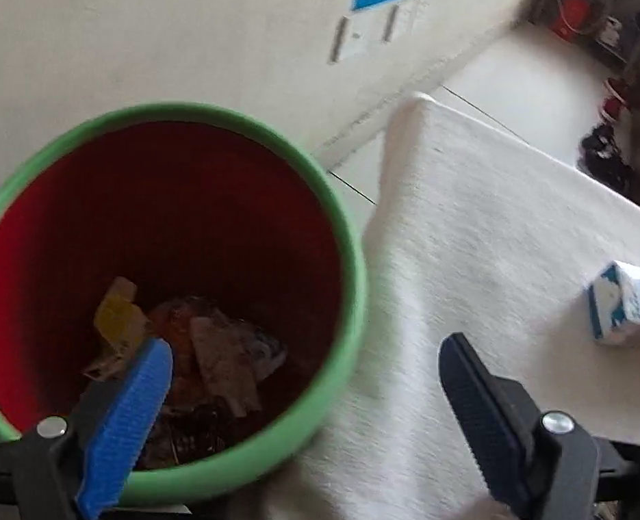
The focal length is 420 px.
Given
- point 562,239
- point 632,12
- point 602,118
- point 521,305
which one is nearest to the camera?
point 521,305

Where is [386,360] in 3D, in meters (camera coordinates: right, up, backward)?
(0.037, -0.056, -0.226)

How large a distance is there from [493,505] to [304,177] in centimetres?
22.5

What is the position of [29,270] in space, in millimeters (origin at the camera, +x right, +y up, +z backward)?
(-207, -11, -250)

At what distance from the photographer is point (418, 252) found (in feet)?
0.90

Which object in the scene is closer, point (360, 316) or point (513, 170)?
point (360, 316)

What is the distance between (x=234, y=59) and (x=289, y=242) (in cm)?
28.8

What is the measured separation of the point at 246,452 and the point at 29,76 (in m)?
0.32

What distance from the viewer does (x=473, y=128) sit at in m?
0.37

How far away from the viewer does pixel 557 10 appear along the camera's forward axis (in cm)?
178.1

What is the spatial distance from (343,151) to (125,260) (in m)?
0.68

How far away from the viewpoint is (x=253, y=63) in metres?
0.49

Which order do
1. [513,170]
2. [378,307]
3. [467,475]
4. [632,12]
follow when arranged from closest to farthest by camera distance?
[467,475] < [378,307] < [513,170] < [632,12]

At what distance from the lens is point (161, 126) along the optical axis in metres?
0.26

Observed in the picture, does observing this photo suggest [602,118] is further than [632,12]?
No

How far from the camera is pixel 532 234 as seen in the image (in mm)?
307

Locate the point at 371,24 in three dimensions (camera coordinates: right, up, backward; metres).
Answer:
(0.094, 0.413, -0.658)

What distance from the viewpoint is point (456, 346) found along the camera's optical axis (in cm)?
10.7

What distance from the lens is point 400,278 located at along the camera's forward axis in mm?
259

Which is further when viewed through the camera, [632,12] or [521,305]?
[632,12]

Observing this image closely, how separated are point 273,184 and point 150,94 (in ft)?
0.71

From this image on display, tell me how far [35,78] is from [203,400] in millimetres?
312

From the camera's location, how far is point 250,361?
369mm
